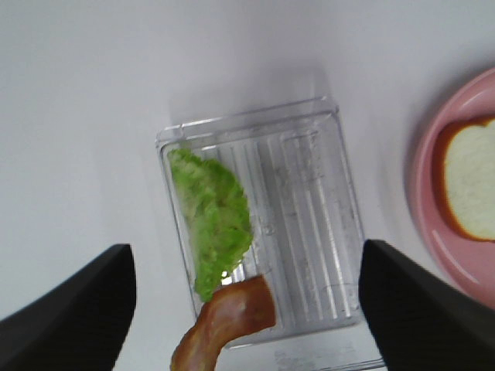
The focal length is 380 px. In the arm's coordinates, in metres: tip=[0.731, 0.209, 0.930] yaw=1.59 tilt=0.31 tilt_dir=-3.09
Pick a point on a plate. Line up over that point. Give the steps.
Plate: pixel (466, 259)
Going straight down, the gripper lands at: (244, 194)
Error right in the picture ≈ 0.181 m
Error up in the picture ≈ -0.049 m
Picture right, in the arm's axes = (cos(yaw), sin(yaw)) = (cos(1.59), sin(1.59)) = (-0.019, 1.000)
Picture up, in the arm's axes = (-sin(yaw), cos(yaw)) = (-1.000, -0.019)
Move = error right × picture right + error up × picture up = 0.181 × (-0.019, 1.000) + (-0.049) × (-1.000, -0.019) = (0.046, 0.182) m
Target = tip + move = (0.731, 0.209) + (0.046, 0.182) = (0.777, 0.391) m
Distance to move = √(0.046² + 0.182²) = 0.188 m
Already lined up (within 0.02 m)? 0.188 ≥ 0.02, so no
